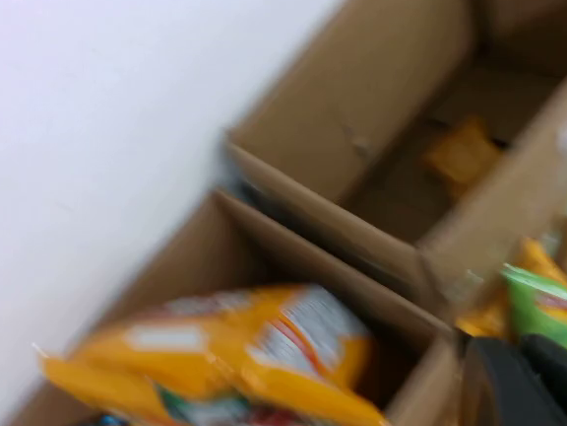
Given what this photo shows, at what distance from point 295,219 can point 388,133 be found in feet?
0.566

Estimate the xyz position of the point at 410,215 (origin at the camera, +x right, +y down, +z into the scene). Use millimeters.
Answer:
(116, 2, 544)

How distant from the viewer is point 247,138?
43.9 cm

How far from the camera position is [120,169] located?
38.8 cm

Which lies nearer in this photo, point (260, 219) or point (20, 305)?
point (20, 305)

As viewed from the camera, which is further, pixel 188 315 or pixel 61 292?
pixel 61 292

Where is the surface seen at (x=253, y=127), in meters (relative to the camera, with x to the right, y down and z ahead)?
(-0.022, -0.062, 0.437)

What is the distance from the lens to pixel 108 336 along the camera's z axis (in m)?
0.297

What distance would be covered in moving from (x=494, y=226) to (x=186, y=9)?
22.9cm

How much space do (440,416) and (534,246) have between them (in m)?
0.152

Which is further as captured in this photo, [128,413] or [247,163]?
[247,163]

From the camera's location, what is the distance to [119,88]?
14.21 inches

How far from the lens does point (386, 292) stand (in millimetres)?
349

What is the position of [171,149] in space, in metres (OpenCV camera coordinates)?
(-0.078, -0.044, 0.414)

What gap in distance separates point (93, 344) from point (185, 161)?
0.173 metres

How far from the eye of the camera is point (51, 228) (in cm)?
36.8

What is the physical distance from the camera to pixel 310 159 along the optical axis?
0.503 m

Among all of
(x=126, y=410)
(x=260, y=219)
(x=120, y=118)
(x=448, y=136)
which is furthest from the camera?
(x=448, y=136)

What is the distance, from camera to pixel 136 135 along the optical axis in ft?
1.266

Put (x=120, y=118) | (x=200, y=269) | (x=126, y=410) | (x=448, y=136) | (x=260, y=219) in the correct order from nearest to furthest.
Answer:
(x=126, y=410) < (x=120, y=118) < (x=260, y=219) < (x=200, y=269) < (x=448, y=136)

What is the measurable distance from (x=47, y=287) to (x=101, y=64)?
14.7cm

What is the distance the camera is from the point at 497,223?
35.8 cm

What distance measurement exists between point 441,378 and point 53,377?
8.40 inches
